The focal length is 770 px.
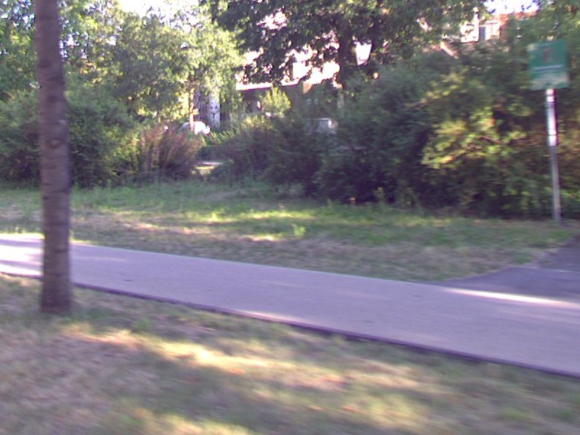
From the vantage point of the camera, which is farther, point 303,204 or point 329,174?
point 303,204

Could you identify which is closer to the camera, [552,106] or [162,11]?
[552,106]

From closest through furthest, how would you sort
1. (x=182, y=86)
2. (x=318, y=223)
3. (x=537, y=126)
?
(x=537, y=126), (x=318, y=223), (x=182, y=86)

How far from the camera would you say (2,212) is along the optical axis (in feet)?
42.7

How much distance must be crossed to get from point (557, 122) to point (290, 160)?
144 inches

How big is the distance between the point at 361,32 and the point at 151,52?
66.2 feet

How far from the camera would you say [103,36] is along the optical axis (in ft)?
244

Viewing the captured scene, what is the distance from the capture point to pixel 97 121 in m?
14.7

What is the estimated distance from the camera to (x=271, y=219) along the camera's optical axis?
1043 centimetres

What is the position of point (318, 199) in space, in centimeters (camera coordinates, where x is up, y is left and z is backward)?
(27, -41, -1199)

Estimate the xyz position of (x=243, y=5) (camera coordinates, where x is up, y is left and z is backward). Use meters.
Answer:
(10.96, 2.48, -40.45)

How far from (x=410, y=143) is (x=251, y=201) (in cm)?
319

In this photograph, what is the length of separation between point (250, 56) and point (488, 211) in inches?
1636

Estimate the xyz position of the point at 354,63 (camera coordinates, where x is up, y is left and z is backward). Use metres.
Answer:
(8.57, -3.66, -44.53)

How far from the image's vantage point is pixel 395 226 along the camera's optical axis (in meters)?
9.42

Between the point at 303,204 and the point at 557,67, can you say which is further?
the point at 303,204

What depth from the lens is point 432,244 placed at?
834cm

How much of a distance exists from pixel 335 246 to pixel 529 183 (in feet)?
7.48

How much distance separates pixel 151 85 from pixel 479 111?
178 feet

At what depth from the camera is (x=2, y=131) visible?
14956mm

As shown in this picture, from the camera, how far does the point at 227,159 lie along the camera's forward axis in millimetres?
13891

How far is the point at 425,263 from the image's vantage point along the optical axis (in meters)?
7.69

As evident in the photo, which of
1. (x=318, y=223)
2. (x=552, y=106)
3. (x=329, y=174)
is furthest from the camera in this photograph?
(x=329, y=174)
